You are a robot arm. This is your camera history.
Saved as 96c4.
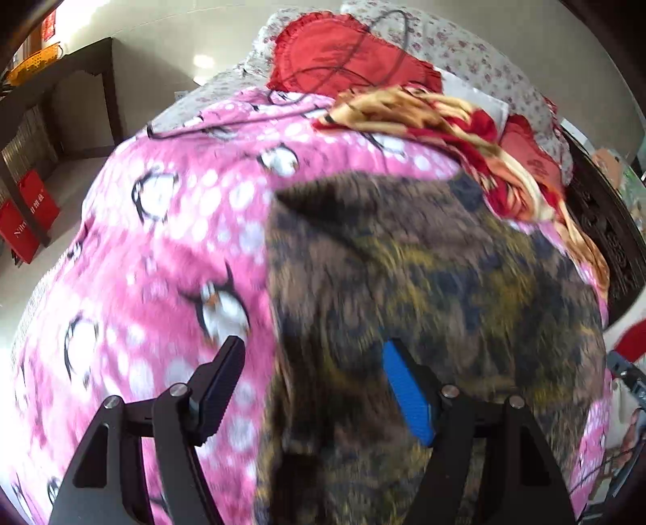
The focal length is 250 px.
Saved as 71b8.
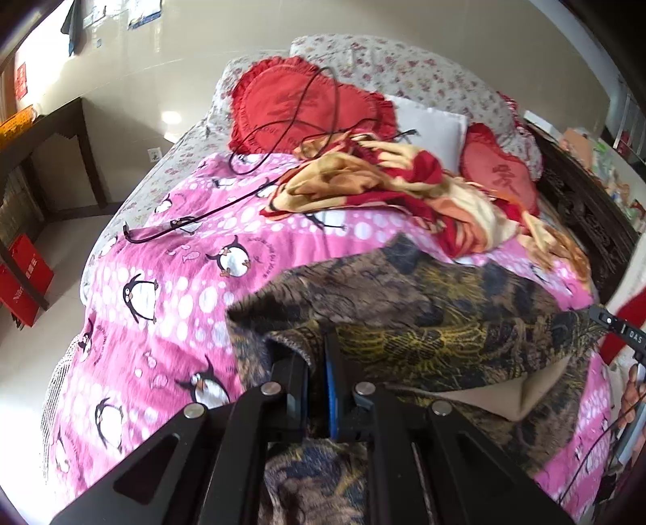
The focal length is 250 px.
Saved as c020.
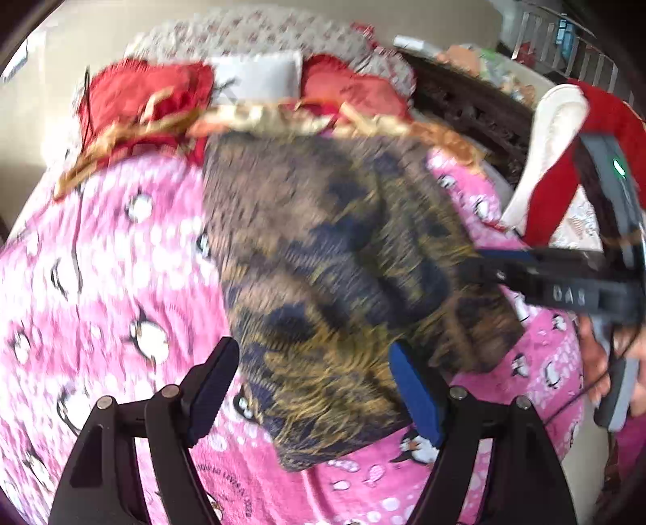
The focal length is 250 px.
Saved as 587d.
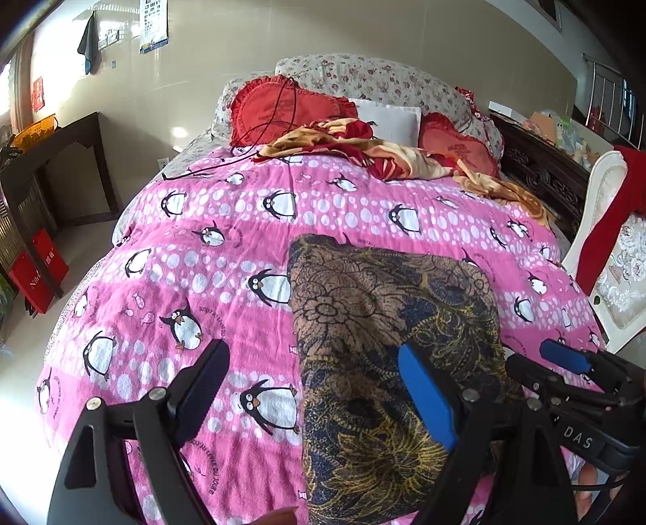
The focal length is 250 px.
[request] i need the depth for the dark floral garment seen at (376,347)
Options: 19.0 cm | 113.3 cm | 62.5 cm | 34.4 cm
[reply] 19.0 cm
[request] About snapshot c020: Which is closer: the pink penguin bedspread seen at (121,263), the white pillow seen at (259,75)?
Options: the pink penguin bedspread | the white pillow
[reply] the pink penguin bedspread
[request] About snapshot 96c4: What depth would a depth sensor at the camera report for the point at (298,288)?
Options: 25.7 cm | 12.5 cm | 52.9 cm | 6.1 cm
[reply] 12.5 cm
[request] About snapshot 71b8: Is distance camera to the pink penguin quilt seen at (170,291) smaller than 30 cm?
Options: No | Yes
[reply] Yes
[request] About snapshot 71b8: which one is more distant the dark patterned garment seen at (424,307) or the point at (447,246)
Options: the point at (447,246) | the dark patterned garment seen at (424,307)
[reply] the point at (447,246)
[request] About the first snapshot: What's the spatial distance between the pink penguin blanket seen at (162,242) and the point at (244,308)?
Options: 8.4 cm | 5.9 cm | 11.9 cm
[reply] 8.4 cm
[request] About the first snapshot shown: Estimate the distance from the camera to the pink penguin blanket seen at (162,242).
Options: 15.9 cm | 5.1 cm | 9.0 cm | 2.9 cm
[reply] 15.9 cm
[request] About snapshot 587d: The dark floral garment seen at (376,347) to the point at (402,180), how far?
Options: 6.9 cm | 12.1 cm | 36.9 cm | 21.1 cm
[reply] 36.9 cm
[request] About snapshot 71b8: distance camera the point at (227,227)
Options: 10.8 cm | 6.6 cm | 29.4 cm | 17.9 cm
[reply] 29.4 cm
